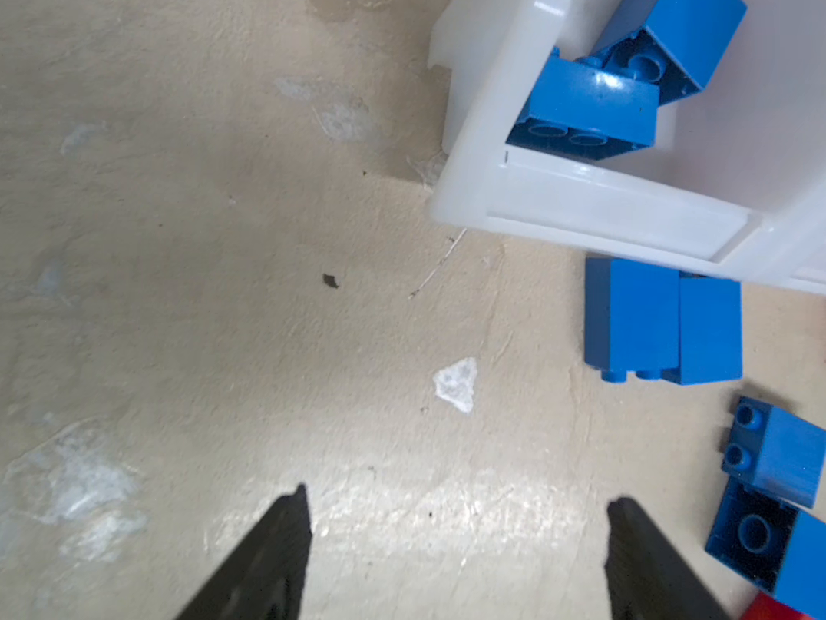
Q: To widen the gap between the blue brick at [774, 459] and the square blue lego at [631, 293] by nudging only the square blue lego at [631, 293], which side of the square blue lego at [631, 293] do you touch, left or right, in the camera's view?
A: Right
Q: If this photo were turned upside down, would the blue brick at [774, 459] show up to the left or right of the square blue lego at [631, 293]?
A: Left
